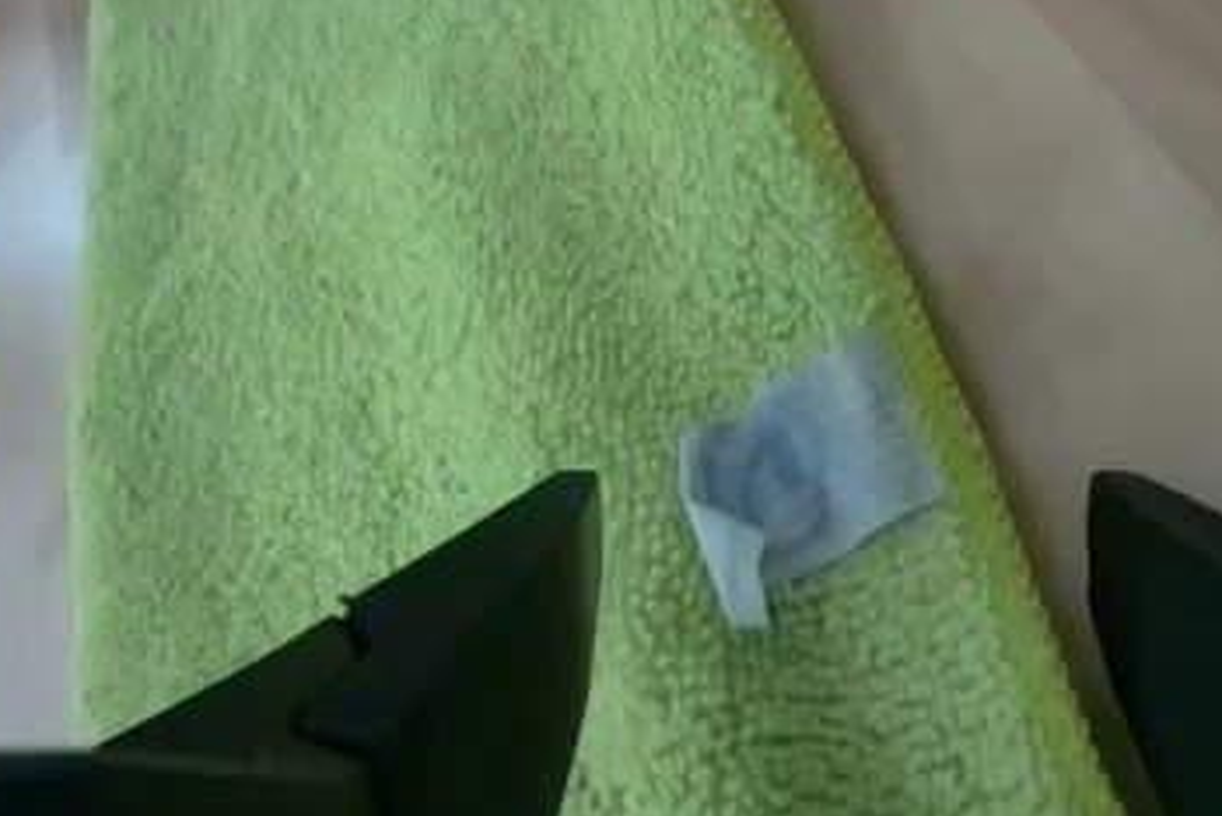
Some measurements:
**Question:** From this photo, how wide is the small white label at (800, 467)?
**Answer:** 2.7 centimetres or so.

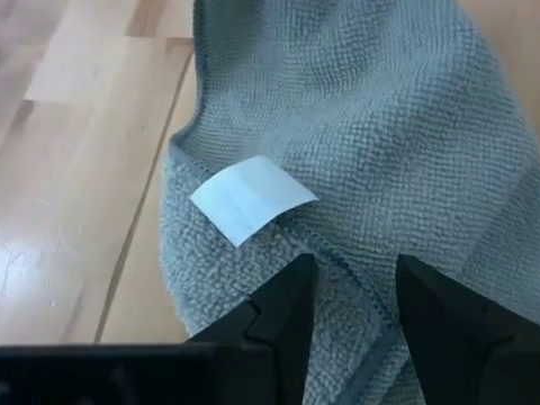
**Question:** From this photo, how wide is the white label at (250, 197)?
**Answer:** 3.0 centimetres or so.

